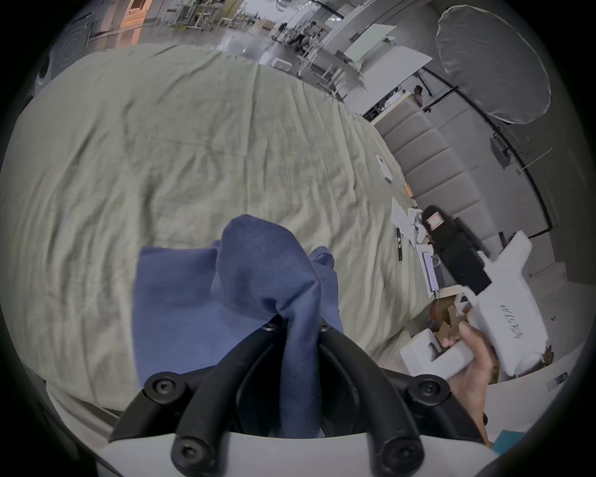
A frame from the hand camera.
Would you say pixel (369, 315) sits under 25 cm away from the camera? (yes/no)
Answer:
No.
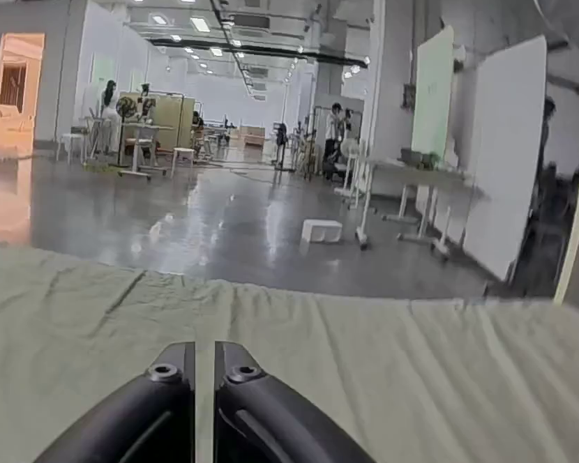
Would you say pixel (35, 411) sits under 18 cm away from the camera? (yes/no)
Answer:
No.
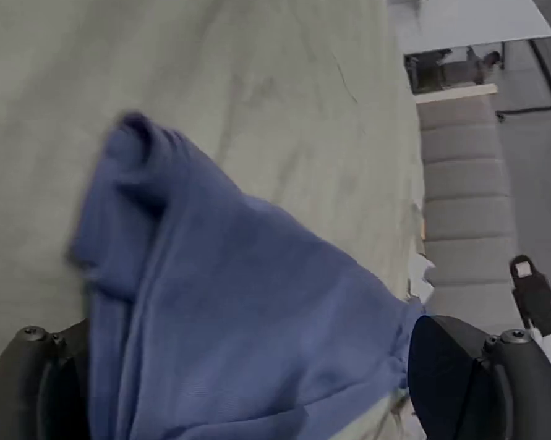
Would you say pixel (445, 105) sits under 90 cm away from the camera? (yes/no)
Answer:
No.
